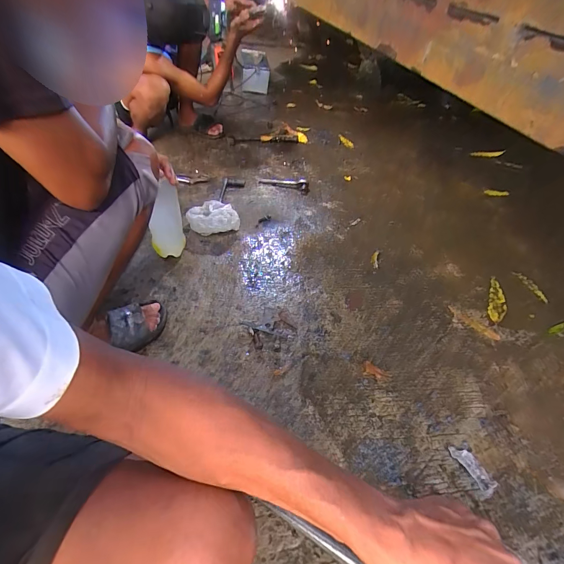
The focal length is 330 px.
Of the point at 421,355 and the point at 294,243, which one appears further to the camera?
the point at 294,243

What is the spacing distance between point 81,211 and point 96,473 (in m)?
0.374

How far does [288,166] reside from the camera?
1.316 metres

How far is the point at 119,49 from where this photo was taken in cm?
78.3

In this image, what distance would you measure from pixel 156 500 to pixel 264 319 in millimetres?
567

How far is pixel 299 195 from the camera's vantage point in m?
1.187

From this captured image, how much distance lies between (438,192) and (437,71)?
0.984 metres

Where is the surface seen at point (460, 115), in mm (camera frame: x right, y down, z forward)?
(850, -792, 1567)

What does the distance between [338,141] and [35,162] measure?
4.040 feet

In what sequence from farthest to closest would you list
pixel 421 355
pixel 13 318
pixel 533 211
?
pixel 533 211 > pixel 421 355 > pixel 13 318

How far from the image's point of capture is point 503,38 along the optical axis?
13.33 inches

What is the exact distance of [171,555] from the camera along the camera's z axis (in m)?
0.240

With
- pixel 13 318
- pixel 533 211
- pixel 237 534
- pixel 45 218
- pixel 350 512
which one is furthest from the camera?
pixel 533 211

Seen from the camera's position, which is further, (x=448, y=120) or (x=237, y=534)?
(x=448, y=120)

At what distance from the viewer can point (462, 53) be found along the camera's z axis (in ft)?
1.255

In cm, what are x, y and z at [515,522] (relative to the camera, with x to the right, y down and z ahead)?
(39.9, 41.1, 56.4)

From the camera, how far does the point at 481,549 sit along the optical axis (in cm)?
24.5

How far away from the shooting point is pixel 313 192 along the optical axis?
1.190 meters

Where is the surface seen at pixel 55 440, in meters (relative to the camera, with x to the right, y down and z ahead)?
(-0.238, 0.166, 0.346)

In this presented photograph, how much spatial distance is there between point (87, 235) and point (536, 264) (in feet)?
3.912

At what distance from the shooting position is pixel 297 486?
0.247 metres

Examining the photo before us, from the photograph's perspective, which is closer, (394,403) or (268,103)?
(394,403)

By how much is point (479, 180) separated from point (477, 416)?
105.3cm
